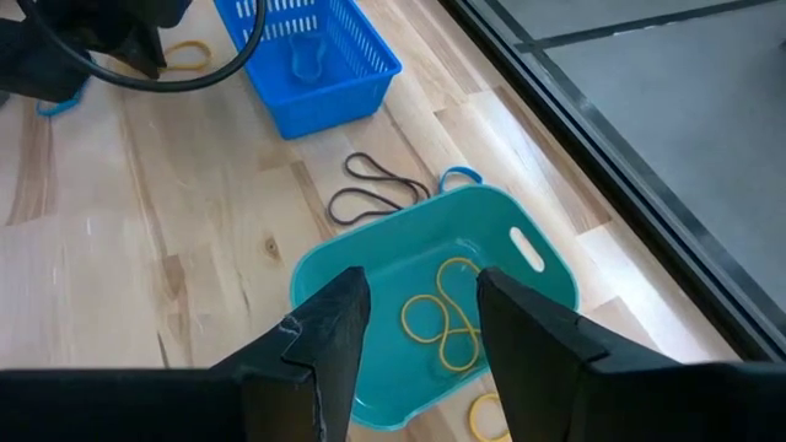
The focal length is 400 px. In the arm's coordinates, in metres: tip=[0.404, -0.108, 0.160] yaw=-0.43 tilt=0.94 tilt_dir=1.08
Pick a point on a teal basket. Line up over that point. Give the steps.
Teal basket: pixel (516, 265)
Spot straight below the gripper: (385, 394)
Error right in the picture ≈ 0.088 m
Error up in the picture ≈ 0.079 m
Picture right, in the arm's axes = (cos(yaw), sin(yaw)) = (cos(-0.43), sin(-0.43)) = (0.909, -0.417)
Picture up, in the arm's axes = (-sin(yaw), cos(yaw)) = (0.417, 0.909)
Move = error right × picture right + error up × picture up = 0.088 × (0.909, -0.417) + 0.079 × (0.417, 0.909) = (0.113, 0.035) m
Goal = tip + move = (0.404, -0.108) + (0.113, 0.035) = (0.517, -0.073) m
Distance to move = √(0.113² + 0.035²) = 0.118 m
Lined up before moving (within 0.02 m)? 0.118 ≥ 0.02, so no
